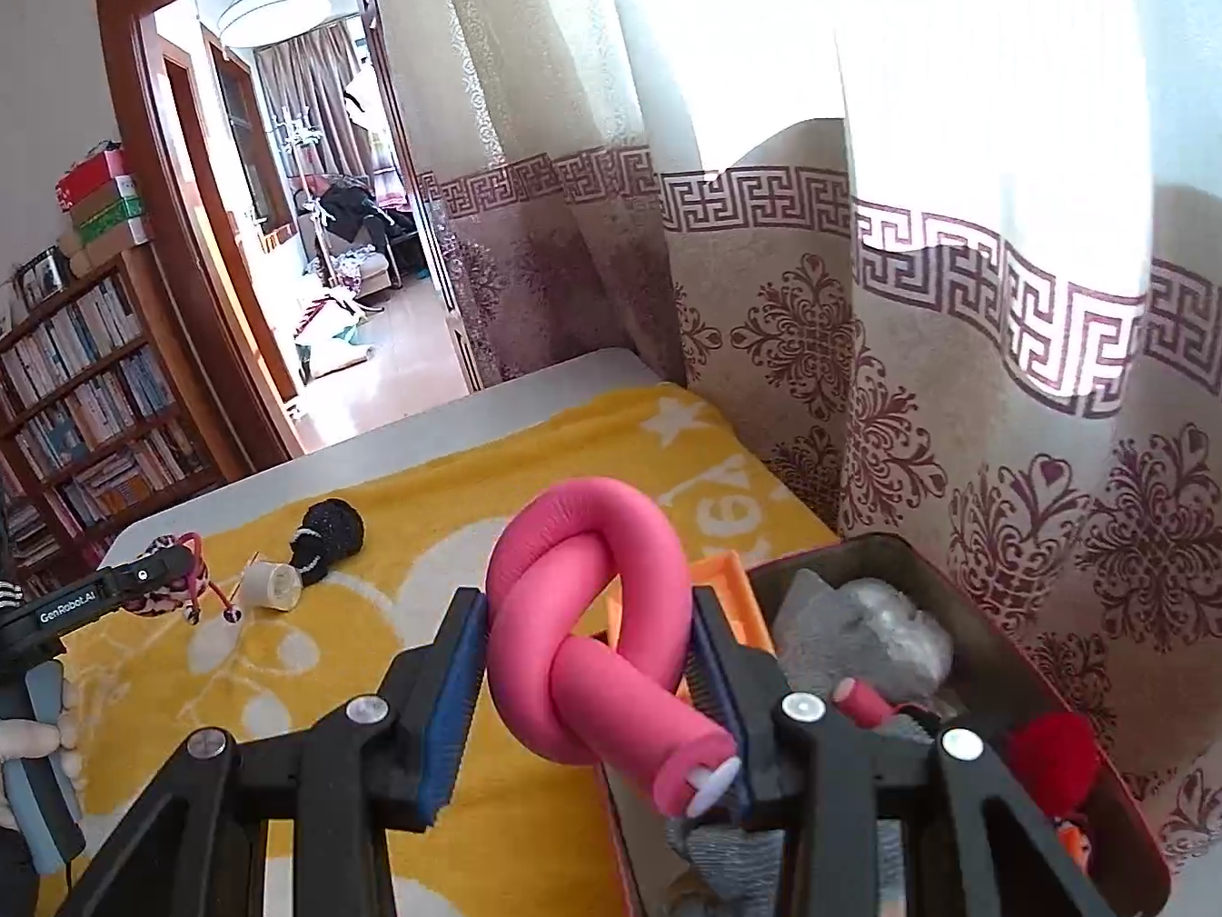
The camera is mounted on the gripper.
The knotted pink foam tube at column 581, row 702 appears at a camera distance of 3.5 inches.
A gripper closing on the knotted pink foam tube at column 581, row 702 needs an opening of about 1.5 inches.
